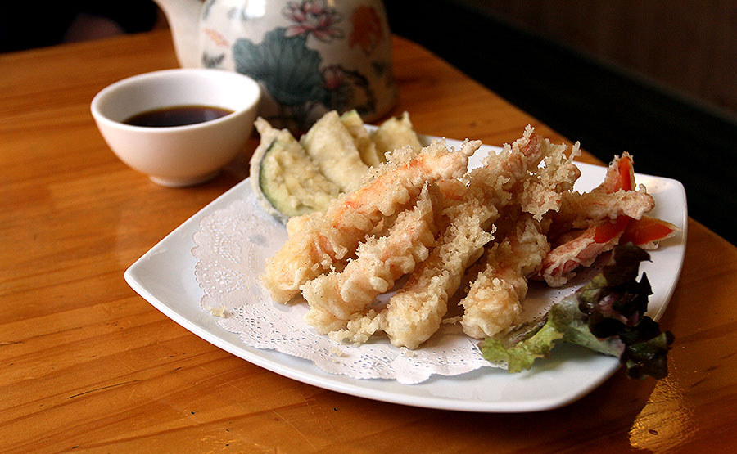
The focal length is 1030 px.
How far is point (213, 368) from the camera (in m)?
0.508
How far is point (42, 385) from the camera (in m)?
0.504
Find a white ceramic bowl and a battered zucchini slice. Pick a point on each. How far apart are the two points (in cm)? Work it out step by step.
White ceramic bowl: at (178, 141), depth ≈ 64.7 cm
Battered zucchini slice: at (287, 176), depth ≈ 63.2 cm
Gap across the image ≈ 7.3 cm
Depth gap = 64.7 - 63.2 = 1.5 cm
Distance = sqrt(gap across the image^2 + depth gap^2) = sqrt(7.3^2 + 1.5^2) = 7.5 cm
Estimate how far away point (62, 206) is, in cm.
67.5
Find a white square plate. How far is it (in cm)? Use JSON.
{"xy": [436, 391], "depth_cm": 45.7}
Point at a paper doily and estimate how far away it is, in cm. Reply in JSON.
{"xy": [284, 325], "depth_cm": 51.2}
